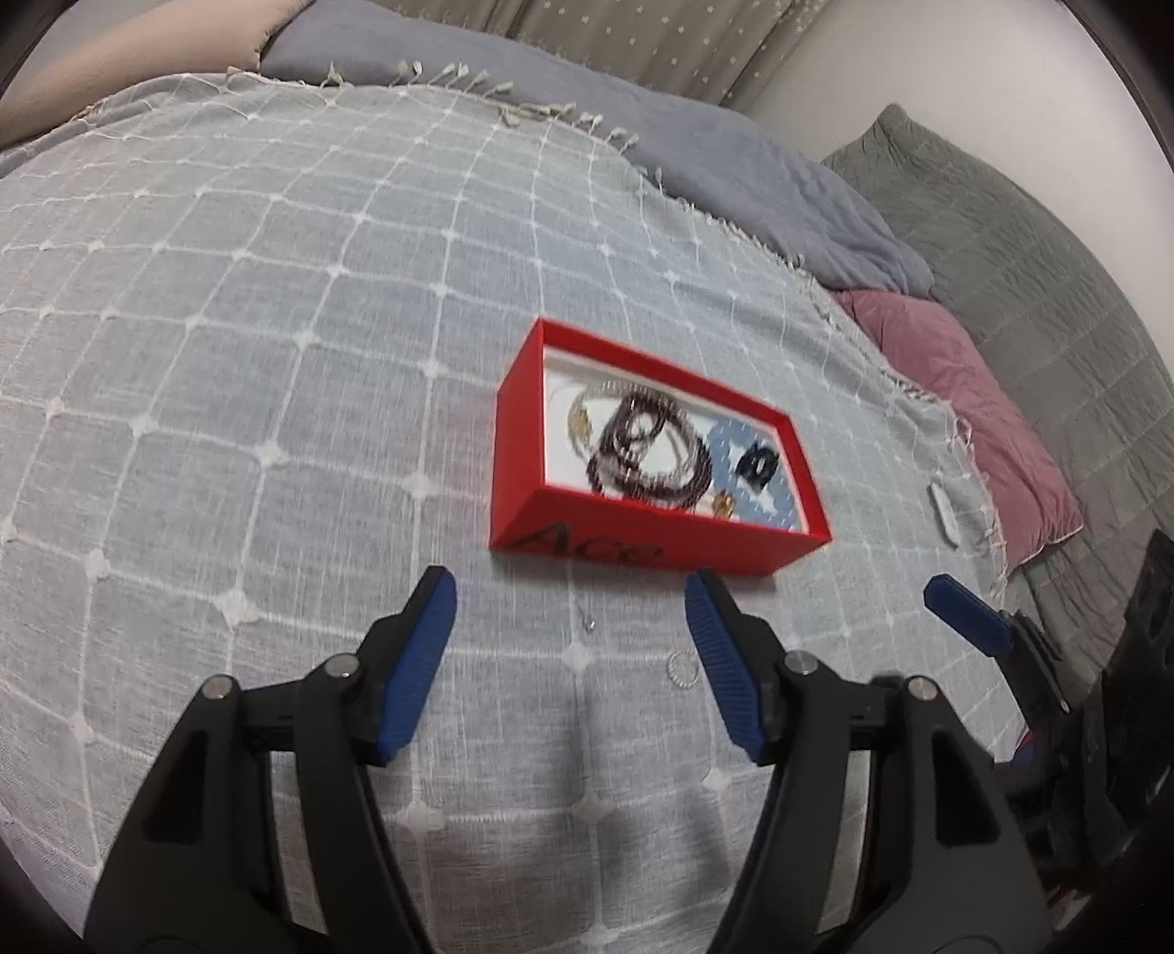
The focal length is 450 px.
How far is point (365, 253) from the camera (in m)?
0.26
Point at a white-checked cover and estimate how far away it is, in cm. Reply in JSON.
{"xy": [271, 303], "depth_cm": 20.4}
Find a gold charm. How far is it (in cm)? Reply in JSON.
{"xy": [723, 501], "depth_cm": 21.6}
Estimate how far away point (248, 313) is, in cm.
19.4
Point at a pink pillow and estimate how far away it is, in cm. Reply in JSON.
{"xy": [919, 336], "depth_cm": 66.4}
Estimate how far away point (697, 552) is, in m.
0.21
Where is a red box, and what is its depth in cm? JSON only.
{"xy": [536, 514], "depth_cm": 16.9}
